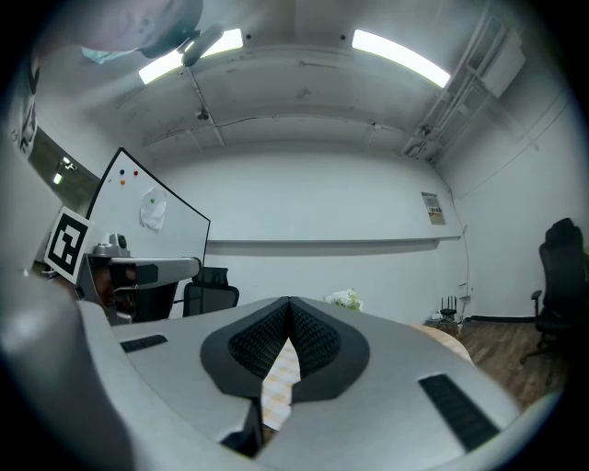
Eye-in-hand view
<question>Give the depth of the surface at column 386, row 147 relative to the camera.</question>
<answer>The depth is 1.77 meters.</answer>
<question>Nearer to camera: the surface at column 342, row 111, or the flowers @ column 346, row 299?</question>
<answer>The flowers @ column 346, row 299 is closer to the camera.</answer>
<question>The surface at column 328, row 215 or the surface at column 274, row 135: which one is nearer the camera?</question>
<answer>The surface at column 328, row 215 sits closer.</answer>
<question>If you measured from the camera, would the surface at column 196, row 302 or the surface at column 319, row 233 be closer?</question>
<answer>That's the surface at column 196, row 302.</answer>
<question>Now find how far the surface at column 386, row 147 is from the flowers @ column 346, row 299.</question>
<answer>That's roughly 2.45 meters.</answer>
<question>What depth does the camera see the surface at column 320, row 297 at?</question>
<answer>It's about 1.44 meters away.</answer>
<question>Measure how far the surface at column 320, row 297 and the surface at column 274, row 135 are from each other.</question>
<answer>Roughly 2.23 meters in a straight line.</answer>
